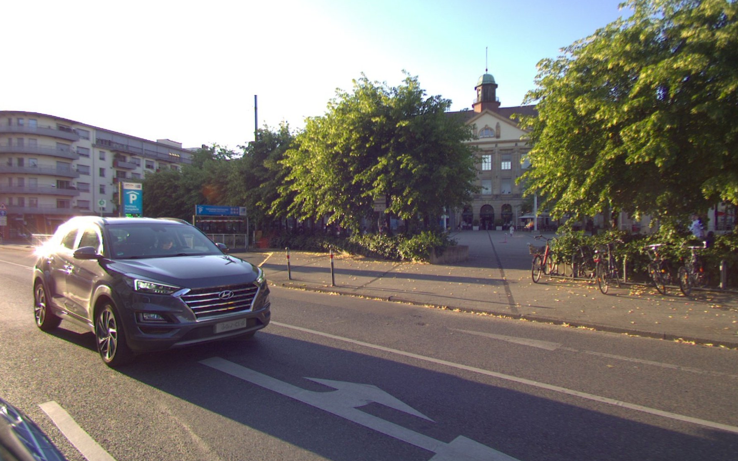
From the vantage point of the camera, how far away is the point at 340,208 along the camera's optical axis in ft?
63.5

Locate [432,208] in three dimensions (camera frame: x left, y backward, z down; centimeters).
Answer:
(-253, -1670, -84)

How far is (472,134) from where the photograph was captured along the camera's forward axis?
1715 centimetres

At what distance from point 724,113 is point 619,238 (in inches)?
148

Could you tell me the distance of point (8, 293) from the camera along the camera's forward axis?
10.0 metres

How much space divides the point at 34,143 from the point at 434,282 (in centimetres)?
7174

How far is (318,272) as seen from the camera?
46.9 feet

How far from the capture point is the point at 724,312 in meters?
7.16

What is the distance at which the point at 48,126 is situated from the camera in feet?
200

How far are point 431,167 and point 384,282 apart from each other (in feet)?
21.1

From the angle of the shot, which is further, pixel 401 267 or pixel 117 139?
pixel 117 139

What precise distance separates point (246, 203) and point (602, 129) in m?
22.4

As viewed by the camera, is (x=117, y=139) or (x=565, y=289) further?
(x=117, y=139)

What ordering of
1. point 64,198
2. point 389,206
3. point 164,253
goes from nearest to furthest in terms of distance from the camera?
point 164,253, point 389,206, point 64,198

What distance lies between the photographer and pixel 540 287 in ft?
33.1

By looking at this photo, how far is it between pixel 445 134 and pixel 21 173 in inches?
2645

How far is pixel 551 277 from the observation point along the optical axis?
11660 millimetres

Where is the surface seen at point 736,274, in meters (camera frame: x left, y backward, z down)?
(-7.97, -9.26, 0.92)

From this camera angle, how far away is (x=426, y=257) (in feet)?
51.9

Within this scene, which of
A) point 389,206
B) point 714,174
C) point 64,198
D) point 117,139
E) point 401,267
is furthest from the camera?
point 117,139

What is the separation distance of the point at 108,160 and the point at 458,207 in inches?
2921

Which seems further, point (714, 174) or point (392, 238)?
point (392, 238)

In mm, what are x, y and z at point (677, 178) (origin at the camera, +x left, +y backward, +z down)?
(-7261, -9981, -1181)
